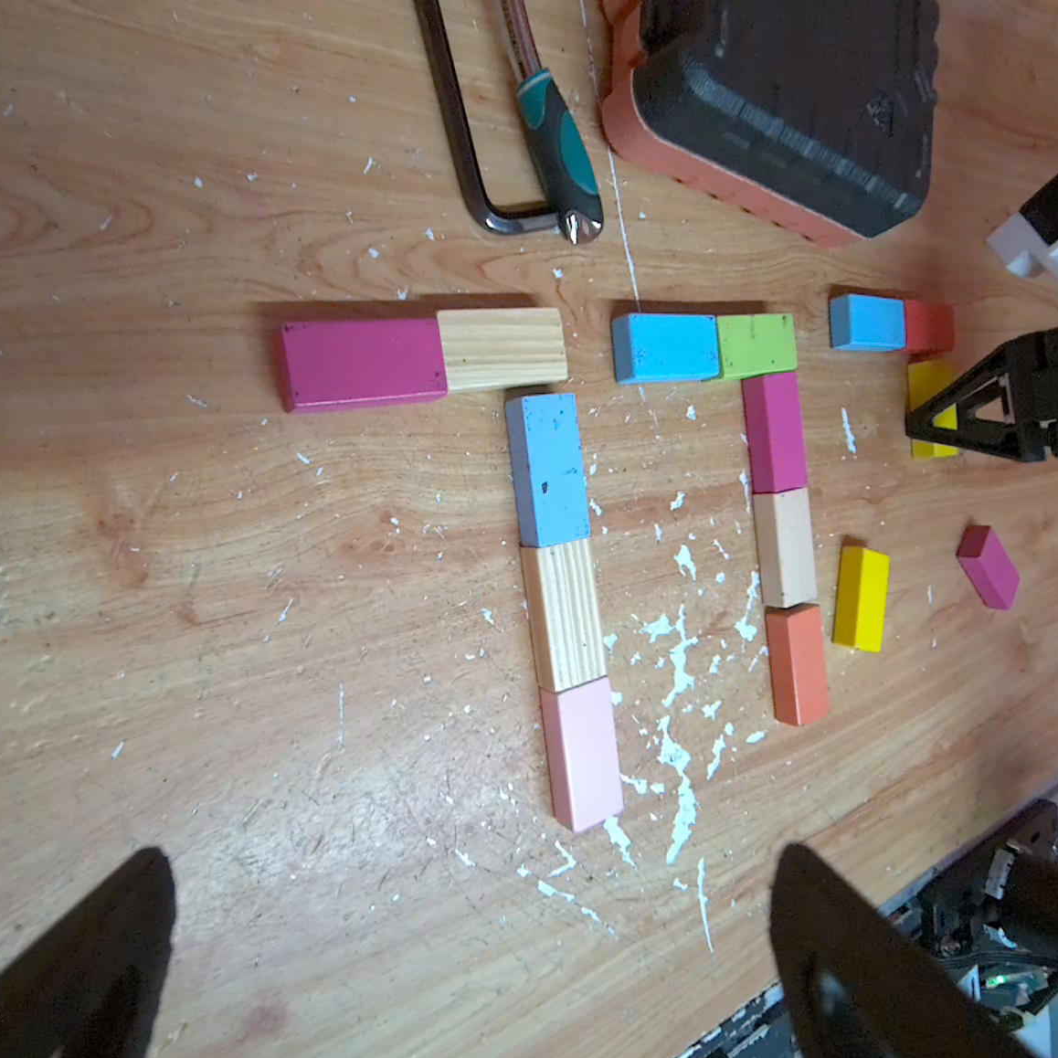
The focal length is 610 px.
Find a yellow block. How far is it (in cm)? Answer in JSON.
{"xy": [861, 603], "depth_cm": 37.1}
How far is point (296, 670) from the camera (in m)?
0.228
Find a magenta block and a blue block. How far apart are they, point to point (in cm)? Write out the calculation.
Magenta block: at (355, 363), depth ≈ 22.2 cm
Blue block: at (538, 417), depth ≈ 26.0 cm
Difference in the image plane ≈ 7.1 cm
Depth difference = 26.0 − 22.2 = 3.8 cm
Straight-line distance = √(difference in the image plane² + depth difference²) = √(7.1² + 3.8²) = 8.1 cm
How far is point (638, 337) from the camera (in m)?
0.286
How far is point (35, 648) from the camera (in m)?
0.190
